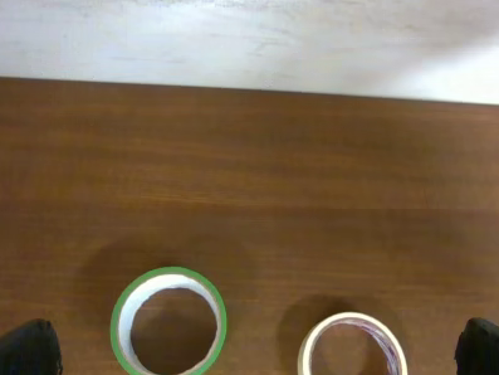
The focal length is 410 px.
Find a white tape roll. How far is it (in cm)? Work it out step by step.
Position in the image: (350, 319)
Edges: (298, 366), (405, 366)
Apparent size = 405 − 298 = 107 px
Real size ≈ 9.2 cm
Depth = focal length × real size / apparent size = 410 × 9.2 / 107 = 35.3 cm
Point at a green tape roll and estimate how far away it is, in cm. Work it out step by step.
Position in the image: (170, 277)
Edges: (111, 327), (226, 327)
Apparent size = 226 − 111 = 115 px
Real size ≈ 8.8 cm
Depth = focal length × real size / apparent size = 410 × 8.8 / 115 = 31.4 cm
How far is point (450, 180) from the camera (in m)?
0.46
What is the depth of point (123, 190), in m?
0.41
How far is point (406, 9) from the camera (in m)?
0.39
